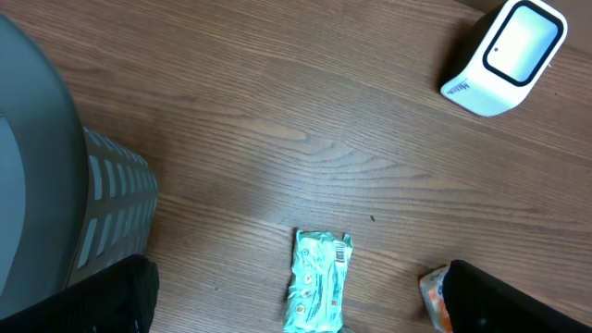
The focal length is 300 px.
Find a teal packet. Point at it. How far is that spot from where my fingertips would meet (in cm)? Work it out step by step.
Where the fingertips would meet: pixel (294, 273), depth ≈ 9.5 cm
Teal packet: pixel (321, 251), depth ≈ 37.1 cm
Ahead = object depth − fingertip depth = 37.1 − 9.5 = 27.6 cm
Right of the fingertips ≈ 3.0 cm
Down from the fingertips ≈ 7.0 cm
Total distance = √(ahead² + right² + down²) = √(27.6² + 3.0² + 7.0²) = 28.6 cm
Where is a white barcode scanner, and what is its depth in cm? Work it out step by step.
Pixel: (516, 36)
Edges: (470, 33), (537, 78)
Apparent size = √((537 − 470)² + (78 − 33)²) = 81 px
Real size ≈ 10.3 cm
Distance from the camera = focal length × real size / apparent size = 300 × 10.3 / 81 = 38.1 cm
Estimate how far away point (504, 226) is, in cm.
43.8
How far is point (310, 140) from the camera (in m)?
0.40
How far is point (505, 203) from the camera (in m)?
0.44
